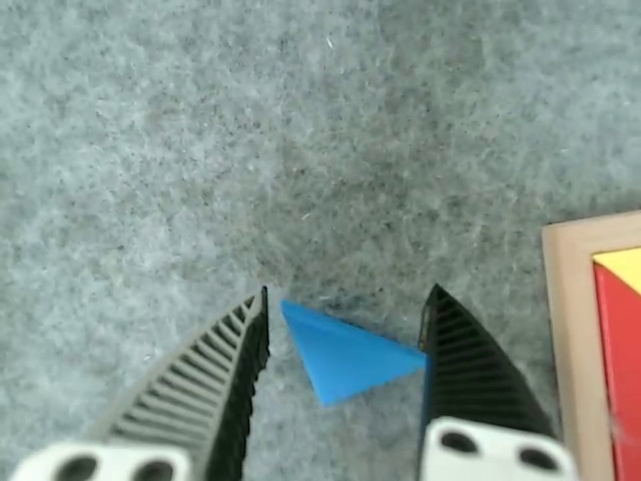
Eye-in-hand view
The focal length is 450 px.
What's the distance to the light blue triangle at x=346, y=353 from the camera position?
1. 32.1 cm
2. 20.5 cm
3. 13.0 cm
3
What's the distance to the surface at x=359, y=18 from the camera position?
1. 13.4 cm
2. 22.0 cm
1
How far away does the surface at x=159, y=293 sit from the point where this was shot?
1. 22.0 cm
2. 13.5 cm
2
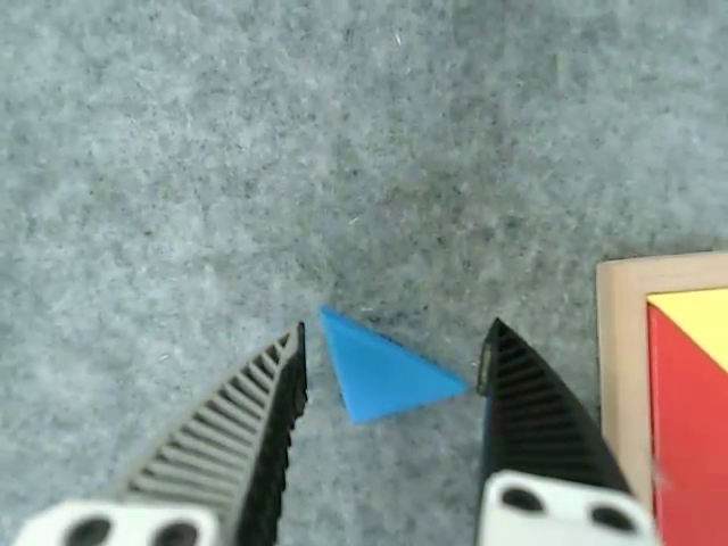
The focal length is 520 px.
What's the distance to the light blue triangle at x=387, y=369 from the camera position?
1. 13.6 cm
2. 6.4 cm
1
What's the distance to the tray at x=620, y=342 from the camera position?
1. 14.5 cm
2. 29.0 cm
1
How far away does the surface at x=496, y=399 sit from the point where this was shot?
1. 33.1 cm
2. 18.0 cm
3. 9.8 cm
3
